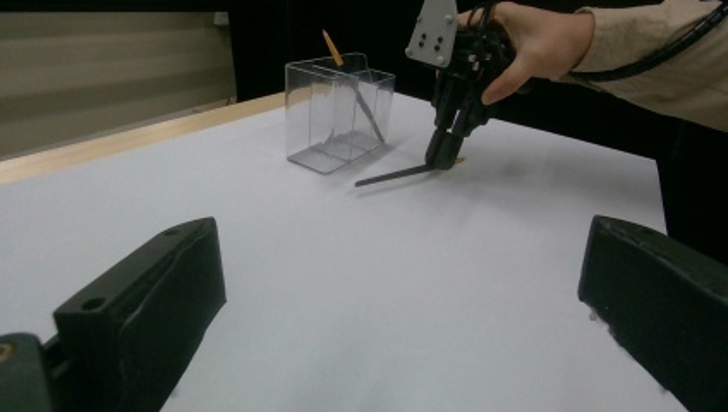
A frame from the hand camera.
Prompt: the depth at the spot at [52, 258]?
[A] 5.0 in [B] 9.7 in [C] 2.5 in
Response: [B]

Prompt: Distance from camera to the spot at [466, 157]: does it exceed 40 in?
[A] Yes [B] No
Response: [B]

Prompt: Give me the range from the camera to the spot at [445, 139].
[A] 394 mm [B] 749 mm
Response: [A]

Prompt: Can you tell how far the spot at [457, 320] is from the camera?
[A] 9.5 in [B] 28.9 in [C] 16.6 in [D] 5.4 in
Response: [A]

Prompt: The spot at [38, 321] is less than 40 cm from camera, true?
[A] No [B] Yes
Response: [B]

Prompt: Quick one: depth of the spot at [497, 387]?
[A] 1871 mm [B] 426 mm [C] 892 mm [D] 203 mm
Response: [D]

